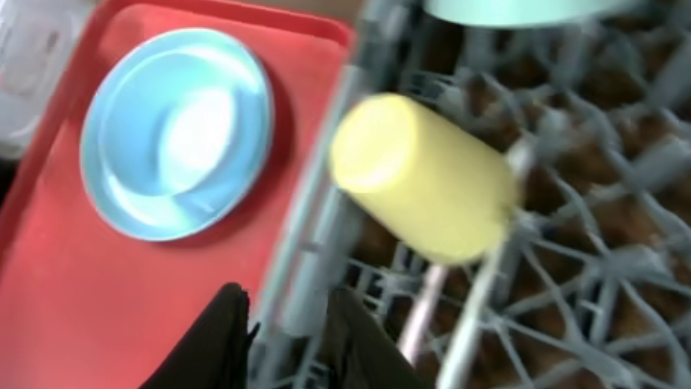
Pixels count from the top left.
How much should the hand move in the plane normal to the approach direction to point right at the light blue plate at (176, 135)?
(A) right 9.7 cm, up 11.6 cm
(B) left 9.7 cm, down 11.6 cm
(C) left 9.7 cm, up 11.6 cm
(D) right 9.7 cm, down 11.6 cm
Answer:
(B) left 9.7 cm, down 11.6 cm
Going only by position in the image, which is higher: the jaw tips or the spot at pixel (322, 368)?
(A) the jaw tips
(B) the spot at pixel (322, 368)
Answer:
(A) the jaw tips
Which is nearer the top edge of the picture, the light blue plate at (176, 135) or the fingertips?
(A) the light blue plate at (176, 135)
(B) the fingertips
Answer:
(A) the light blue plate at (176, 135)
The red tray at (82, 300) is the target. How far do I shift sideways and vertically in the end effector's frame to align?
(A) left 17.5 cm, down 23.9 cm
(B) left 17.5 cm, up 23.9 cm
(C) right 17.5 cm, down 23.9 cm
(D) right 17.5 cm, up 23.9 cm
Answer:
(A) left 17.5 cm, down 23.9 cm
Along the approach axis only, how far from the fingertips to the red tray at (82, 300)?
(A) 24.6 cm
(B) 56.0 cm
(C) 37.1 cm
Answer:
(A) 24.6 cm
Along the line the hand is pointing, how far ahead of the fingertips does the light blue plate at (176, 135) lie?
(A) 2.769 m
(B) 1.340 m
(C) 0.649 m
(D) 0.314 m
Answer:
(D) 0.314 m
